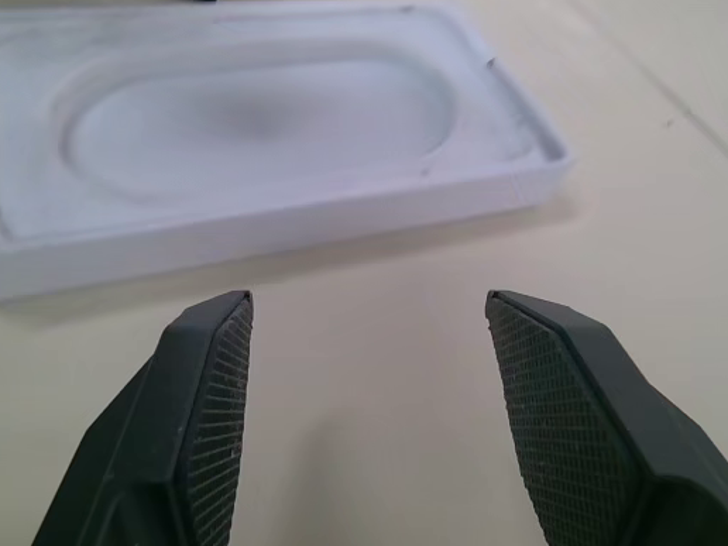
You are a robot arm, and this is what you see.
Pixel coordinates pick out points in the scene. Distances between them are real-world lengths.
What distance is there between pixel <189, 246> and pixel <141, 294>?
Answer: 1.9 cm
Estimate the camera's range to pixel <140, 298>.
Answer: 15.0 cm
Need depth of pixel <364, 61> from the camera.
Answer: 23.0 cm
